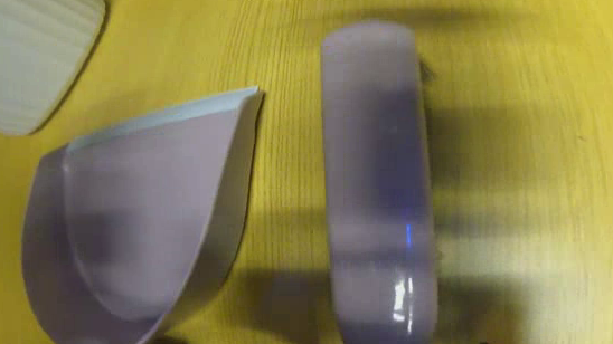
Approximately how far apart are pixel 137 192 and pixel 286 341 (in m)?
0.140

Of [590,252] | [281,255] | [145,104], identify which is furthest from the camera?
[145,104]

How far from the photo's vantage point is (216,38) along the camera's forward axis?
22.6cm

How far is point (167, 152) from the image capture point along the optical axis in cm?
21.2

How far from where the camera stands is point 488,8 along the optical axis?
0.165 meters

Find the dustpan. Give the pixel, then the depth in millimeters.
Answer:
[144, 227], 206 millimeters

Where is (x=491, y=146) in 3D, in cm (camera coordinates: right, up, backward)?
(8.3, 1.5, -14.7)

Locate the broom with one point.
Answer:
(379, 238)

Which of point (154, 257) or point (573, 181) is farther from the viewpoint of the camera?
point (154, 257)

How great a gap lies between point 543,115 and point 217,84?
182 mm

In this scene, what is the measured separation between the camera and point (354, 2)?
0.194m

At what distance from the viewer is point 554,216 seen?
12.9 cm

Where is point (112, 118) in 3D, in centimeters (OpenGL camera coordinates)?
(-15.3, 5.2, -24.8)

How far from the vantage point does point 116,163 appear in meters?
0.230

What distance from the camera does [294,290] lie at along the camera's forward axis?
0.536 feet

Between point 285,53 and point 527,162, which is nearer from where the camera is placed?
point 527,162

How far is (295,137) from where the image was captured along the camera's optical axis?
18.2cm

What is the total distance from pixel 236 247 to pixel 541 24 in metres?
0.215

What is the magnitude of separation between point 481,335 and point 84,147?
1.014 ft
